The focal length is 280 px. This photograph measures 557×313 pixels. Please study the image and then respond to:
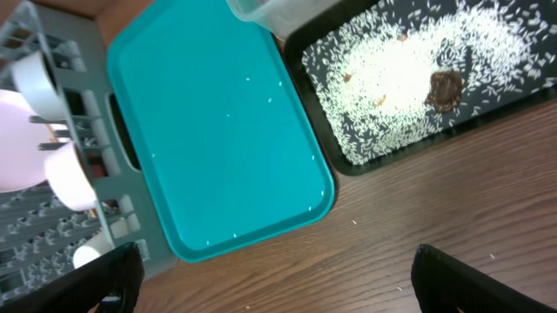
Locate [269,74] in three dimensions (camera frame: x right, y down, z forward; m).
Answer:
(-0.009, -0.112, 0.390)

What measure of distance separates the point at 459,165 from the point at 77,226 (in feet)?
2.104

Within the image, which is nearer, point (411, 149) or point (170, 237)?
point (411, 149)

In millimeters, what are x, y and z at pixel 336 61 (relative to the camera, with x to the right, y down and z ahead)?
(76, -118, 353)

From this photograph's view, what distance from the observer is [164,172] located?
1.573 feet

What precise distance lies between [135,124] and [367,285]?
1.464ft

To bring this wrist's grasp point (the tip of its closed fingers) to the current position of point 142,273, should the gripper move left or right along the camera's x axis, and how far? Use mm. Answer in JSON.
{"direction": "left", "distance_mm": 45}

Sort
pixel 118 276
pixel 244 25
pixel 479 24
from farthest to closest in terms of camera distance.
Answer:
1. pixel 244 25
2. pixel 479 24
3. pixel 118 276

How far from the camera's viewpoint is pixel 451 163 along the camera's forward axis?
0.312m

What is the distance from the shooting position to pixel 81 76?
0.462m

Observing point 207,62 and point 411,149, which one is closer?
point 411,149

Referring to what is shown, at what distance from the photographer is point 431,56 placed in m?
0.310

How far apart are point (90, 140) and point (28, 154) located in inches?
6.24

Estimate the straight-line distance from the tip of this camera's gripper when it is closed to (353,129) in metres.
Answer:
0.281

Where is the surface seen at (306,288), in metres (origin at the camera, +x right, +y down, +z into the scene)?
(0.043, 0.186, 0.394)

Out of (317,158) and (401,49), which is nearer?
(401,49)

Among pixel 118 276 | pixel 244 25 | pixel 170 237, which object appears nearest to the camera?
pixel 118 276

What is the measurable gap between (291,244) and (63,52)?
1.559 ft

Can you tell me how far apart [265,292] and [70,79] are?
1.484 ft

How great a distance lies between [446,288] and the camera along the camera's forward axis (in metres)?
0.077

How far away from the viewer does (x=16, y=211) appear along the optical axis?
1.855 ft

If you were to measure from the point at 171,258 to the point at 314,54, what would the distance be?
15.38 inches

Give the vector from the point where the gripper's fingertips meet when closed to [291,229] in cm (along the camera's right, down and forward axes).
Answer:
(2.1, 6.7, 28.8)

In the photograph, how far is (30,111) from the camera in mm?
504

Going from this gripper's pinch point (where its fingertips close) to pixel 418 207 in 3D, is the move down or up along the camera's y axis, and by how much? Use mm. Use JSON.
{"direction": "down", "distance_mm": 26}

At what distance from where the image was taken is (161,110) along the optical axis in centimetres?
47.4

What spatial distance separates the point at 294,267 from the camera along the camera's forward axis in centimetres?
40.0
